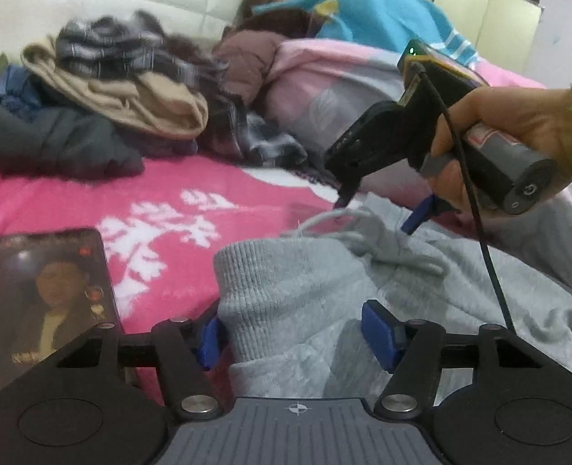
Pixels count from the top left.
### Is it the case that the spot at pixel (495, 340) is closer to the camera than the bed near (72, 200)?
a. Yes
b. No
a

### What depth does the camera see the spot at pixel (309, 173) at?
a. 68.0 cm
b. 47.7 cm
b

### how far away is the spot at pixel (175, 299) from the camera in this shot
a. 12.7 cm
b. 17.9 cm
b

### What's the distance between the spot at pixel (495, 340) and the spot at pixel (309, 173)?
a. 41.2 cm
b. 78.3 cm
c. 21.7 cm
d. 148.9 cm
a

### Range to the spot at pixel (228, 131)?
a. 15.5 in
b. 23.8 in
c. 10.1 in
a

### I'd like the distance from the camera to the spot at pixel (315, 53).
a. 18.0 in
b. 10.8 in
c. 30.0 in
a

